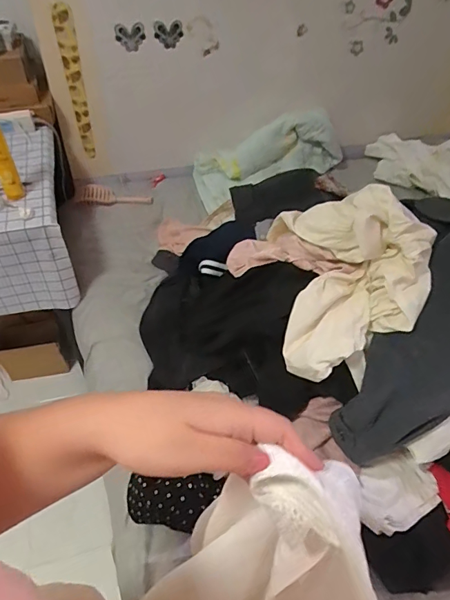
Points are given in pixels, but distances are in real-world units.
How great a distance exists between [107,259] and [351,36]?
3.277 feet

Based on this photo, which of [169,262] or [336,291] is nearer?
[336,291]

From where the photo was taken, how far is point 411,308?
0.760 metres

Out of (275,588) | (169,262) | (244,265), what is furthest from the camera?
(169,262)

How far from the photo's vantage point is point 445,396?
2.283 feet

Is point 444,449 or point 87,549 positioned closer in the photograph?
point 444,449

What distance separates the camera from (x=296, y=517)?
0.870ft

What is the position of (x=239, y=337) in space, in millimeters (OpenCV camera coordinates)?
(27, 72, 850)

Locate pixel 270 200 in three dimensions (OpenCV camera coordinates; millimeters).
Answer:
(113, -249, 1100)

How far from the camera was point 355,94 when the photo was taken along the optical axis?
59.46 inches

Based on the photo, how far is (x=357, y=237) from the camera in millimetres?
762

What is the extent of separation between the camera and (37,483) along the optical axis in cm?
29.4

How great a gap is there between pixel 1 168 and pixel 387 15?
3.863 feet

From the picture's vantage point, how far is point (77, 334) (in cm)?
116.3

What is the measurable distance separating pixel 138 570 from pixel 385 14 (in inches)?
61.49

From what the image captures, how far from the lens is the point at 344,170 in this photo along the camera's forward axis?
1466mm

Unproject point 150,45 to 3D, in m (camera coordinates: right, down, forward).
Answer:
(-0.203, -0.696, 1.204)

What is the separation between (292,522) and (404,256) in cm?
60.4

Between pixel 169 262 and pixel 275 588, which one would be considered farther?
pixel 169 262

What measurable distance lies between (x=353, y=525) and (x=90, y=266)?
1183 mm

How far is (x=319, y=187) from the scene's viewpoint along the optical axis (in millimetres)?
1024

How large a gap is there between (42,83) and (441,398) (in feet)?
4.008

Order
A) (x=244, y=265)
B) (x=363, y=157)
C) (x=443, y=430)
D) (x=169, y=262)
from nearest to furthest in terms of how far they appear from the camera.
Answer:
1. (x=443, y=430)
2. (x=244, y=265)
3. (x=169, y=262)
4. (x=363, y=157)
